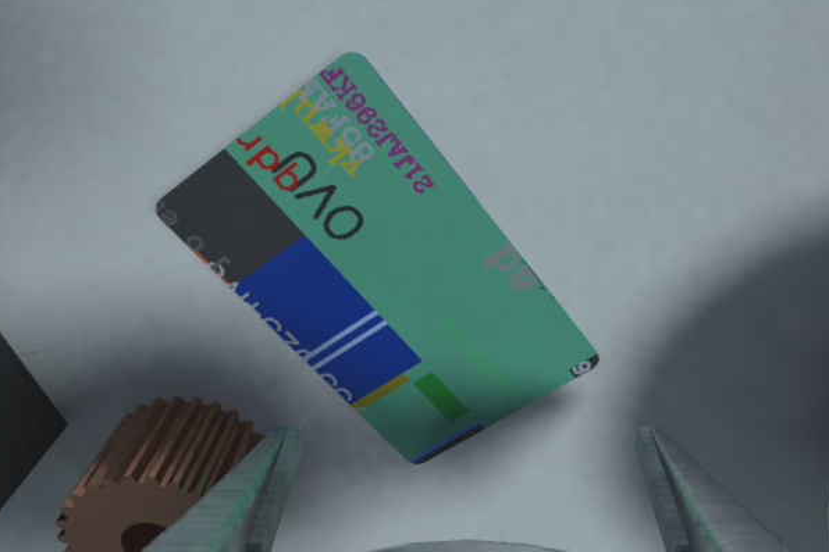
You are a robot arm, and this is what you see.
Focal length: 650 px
Q: Before grasping the gear near (152, 474), what lateral and vertical alignment move is needed? [millimetres]
A: Shift it 63mm to the left and 5mm down.
Q: How do I get my jaws over to the card near (377, 264)? Need all three directions. [millimetres]
A: The move is 19mm to the left, 30mm up and 17mm forward.
Q: How much up or down, in end-effector terms, separates the jaws' aim from the spot at (379, 89)? [millimetres]
A: 67mm up relative to the gripper axis.
Q: Compute the distance along the gripper's forward axis from the finger tips to the spot at (379, 89). [millimetres]
A: Roughly 17mm ahead of the tips.
Q: From the wrist camera, does the spot at (385, 399) show up left or right of the gripper?
A: Hmm, left.
